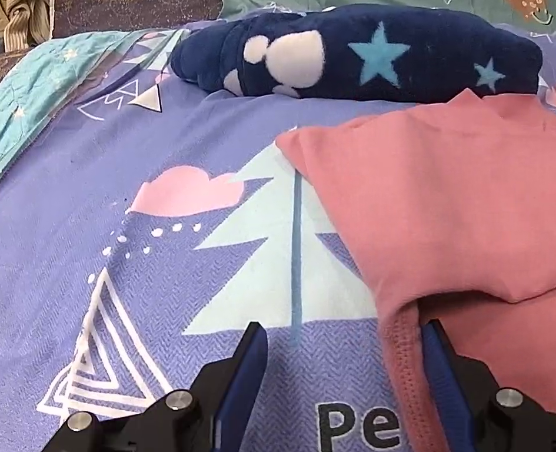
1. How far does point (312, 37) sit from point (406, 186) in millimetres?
~212 mm
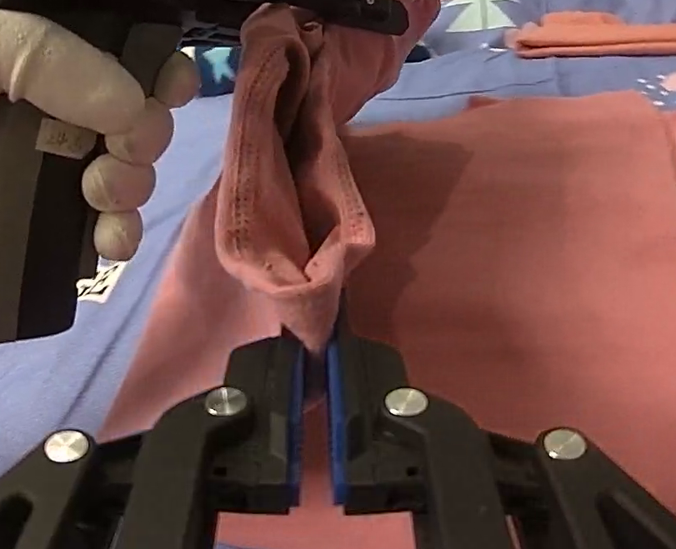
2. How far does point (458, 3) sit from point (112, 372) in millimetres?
~603 mm
